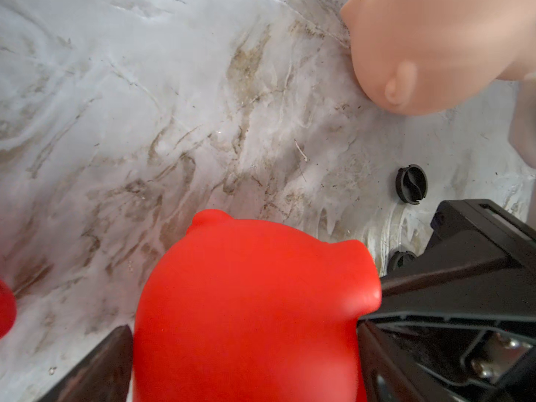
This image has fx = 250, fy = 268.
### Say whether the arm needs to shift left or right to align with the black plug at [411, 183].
right

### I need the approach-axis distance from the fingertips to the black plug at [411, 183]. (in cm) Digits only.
15.2

